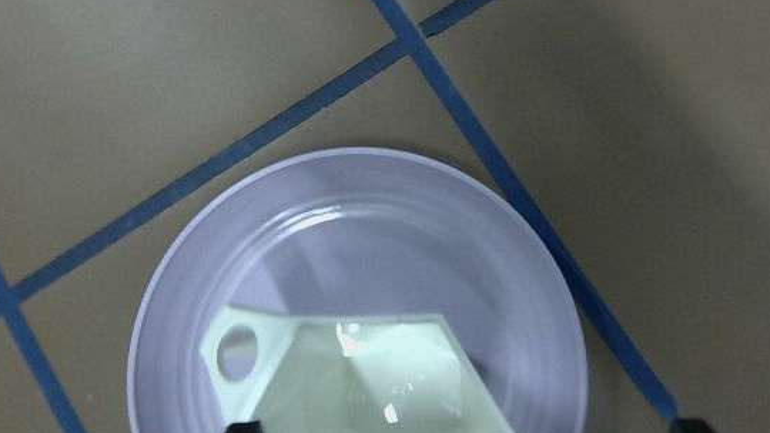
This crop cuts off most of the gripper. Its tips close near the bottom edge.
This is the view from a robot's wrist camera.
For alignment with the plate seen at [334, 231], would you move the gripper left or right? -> left
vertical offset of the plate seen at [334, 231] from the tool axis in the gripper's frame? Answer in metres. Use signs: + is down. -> -0.023
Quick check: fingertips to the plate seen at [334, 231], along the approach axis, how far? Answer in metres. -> 0.153
